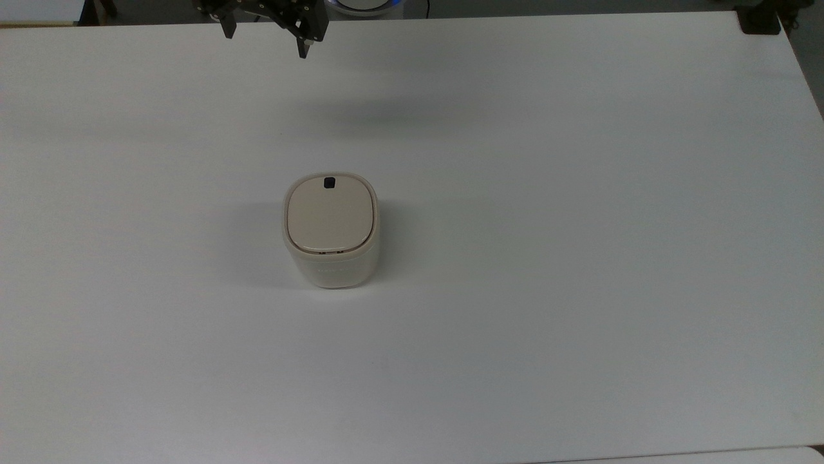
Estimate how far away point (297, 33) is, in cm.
64.9
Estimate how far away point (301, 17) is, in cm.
65.2
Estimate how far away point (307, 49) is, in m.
0.683
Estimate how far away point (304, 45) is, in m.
0.677
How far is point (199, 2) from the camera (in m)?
0.643
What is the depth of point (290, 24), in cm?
63.4
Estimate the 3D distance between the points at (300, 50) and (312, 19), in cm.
7.0
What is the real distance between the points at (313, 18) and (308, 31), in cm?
3.6
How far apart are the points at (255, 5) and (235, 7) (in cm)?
2.2
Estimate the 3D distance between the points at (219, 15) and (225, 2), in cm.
3.7
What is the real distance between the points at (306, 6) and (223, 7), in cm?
10.3
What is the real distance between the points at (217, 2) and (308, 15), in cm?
11.9
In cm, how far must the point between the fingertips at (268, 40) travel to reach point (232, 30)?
4.3
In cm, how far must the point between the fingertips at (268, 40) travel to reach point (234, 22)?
4.5
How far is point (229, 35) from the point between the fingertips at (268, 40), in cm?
4.5
